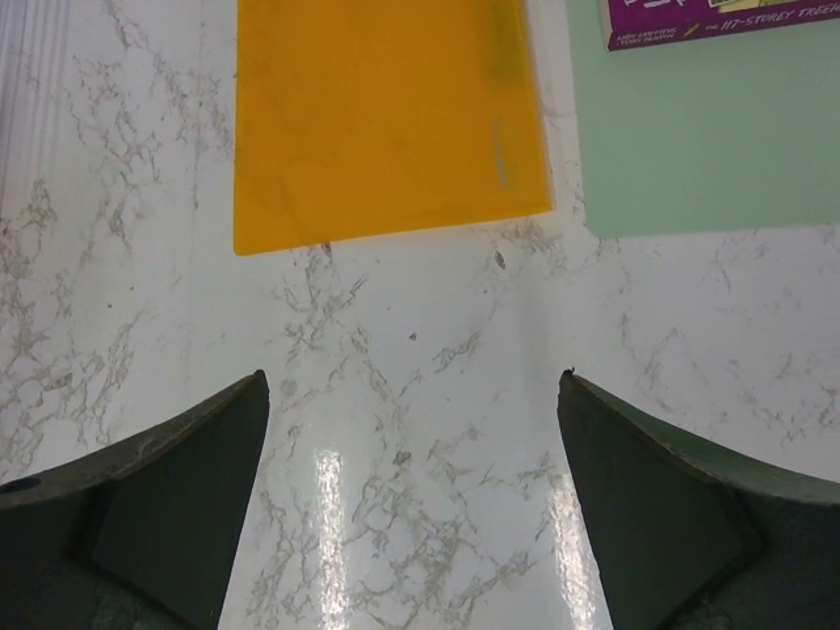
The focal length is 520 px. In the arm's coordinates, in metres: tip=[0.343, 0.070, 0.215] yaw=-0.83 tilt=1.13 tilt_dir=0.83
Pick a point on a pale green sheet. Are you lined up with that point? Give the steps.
Pale green sheet: at (710, 134)
Spot straight below the gripper: (470, 423)
Error right in the image: about 0.174 m
Error up in the image: about 0.192 m
Image right, in the arm's axes = (cos(yaw), sin(yaw)) = (cos(-0.83), sin(-0.83)) = (0.675, -0.738)
Image up, in the arm's axes = (-sin(yaw), cos(yaw)) = (0.738, 0.675)
Move = error right * image right + error up * image up = 0.174 * (0.675, -0.738) + 0.192 * (0.738, 0.675) = (0.259, 0.001) m
Target = tip + move = (0.343, 0.070) + (0.259, 0.001) = (0.602, 0.071) m
Distance to move = sqrt(0.259^2 + 0.001^2) = 0.259 m
Lined up (within 0.02 m)? 0.259 >= 0.02, so no
